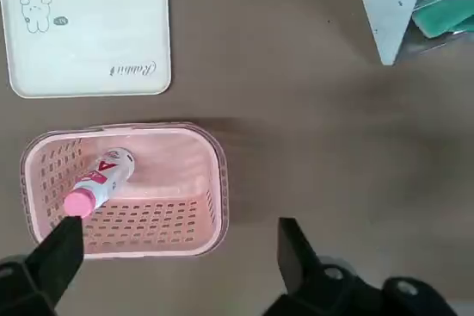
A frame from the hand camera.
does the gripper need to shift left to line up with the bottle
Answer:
Yes.
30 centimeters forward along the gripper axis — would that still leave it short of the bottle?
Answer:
Yes.
